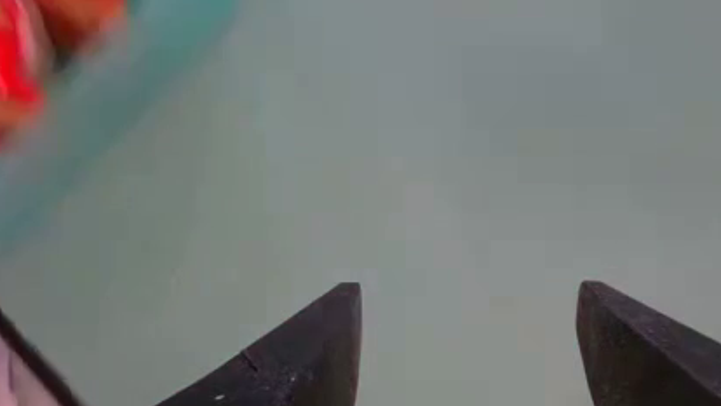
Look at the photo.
Of the spot at 714,87 and the spot at 537,333, the lower depth value goes to the spot at 714,87.
Looking through the camera, the spot at 678,60 is about 20.6 cm away.
For the spot at 498,284 versus the spot at 112,155, the deeper object is the spot at 112,155.
The spot at 707,354 appears at a camera distance of 7.2 cm.
The image puts the spot at 599,42 at a depth of 21.6 cm.
Between the spot at 714,87 and the spot at 707,354, the distance is 17.0 cm.
A string stretched from the spot at 112,155 to the spot at 599,42 would measure 24.7 cm.
